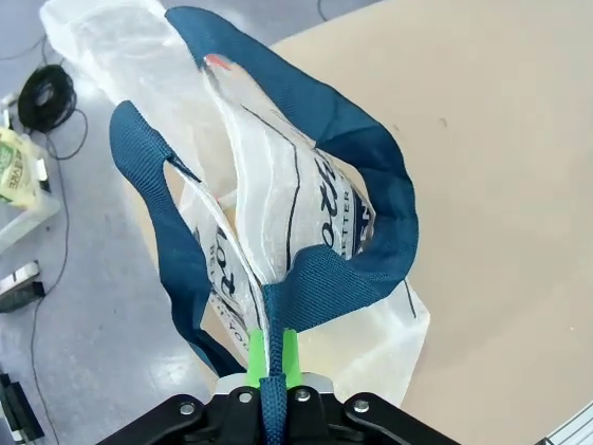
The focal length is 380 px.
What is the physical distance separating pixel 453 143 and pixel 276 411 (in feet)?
1.306

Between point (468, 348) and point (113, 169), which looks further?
point (113, 169)

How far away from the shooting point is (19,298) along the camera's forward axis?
1.316 metres

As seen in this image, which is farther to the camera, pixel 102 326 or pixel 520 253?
pixel 102 326

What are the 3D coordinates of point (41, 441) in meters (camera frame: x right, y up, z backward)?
(-1.152, -0.961, -1.237)

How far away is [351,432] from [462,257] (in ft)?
1.147

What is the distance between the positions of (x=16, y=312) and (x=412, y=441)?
1.817 meters

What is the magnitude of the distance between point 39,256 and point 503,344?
5.409 feet

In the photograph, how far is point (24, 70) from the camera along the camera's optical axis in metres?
1.473

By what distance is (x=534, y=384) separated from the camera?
1.178 feet

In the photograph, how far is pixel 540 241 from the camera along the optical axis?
38.4 centimetres

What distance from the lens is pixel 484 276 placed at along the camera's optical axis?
1.270 feet

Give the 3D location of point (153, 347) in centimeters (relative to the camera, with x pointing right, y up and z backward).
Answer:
(-51.3, -44.1, -125.0)

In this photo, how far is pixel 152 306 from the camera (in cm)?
127.1

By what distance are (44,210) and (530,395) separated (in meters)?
1.636

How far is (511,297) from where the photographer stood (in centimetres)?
38.0

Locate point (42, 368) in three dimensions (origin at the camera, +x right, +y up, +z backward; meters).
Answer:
(-1.084, -0.601, -1.288)

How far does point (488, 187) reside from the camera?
40.1cm

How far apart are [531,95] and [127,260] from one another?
52.10 inches

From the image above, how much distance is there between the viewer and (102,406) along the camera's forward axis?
4.066ft

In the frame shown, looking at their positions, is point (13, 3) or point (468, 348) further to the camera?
point (13, 3)
